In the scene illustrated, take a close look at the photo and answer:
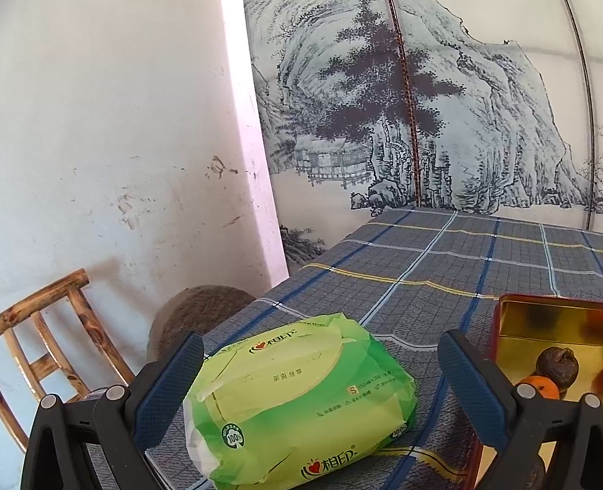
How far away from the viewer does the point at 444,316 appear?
0.257 metres

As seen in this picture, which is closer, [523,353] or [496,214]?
[523,353]

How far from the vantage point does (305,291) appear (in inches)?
13.97

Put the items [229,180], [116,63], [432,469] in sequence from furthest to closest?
[229,180] → [116,63] → [432,469]

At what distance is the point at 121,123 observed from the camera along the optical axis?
602mm

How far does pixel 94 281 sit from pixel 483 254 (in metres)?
0.872

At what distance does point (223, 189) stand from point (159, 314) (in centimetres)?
45.5

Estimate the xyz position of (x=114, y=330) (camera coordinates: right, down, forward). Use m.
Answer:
(-0.539, 0.238, 0.642)

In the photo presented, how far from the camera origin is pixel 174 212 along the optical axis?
77.9cm

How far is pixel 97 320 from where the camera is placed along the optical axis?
464 millimetres

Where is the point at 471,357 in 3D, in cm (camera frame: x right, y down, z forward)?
(5.9, 3.9, 7.9)

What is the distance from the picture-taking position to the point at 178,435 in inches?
6.53

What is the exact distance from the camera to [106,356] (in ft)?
1.449

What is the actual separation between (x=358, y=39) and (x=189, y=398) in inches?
32.13

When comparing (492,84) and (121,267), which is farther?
(121,267)

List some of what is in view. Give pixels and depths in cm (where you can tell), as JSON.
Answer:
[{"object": "dark fruit", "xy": [557, 366]}, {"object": "green tissue pack", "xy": [295, 405], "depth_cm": 12.9}, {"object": "painted screen", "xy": [459, 100], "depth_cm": 53.3}, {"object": "wooden chair", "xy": [47, 340]}, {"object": "round woven stool", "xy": [199, 310], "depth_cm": 78.7}]

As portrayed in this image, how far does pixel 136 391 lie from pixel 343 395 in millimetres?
110

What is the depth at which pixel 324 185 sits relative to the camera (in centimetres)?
84.1
